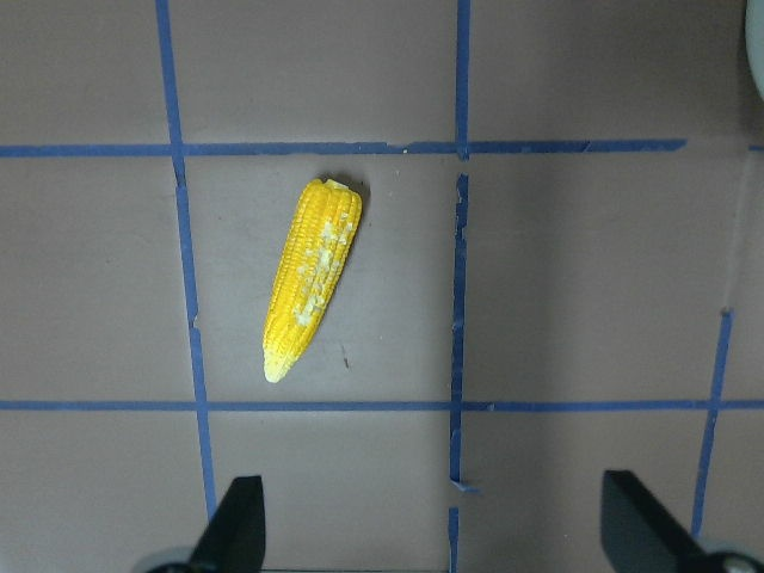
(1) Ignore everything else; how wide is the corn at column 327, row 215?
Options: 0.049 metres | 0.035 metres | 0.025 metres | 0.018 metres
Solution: 0.049 metres
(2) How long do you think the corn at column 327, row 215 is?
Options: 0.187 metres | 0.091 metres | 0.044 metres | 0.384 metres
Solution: 0.187 metres
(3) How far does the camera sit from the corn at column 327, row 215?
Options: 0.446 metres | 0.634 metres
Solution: 0.446 metres
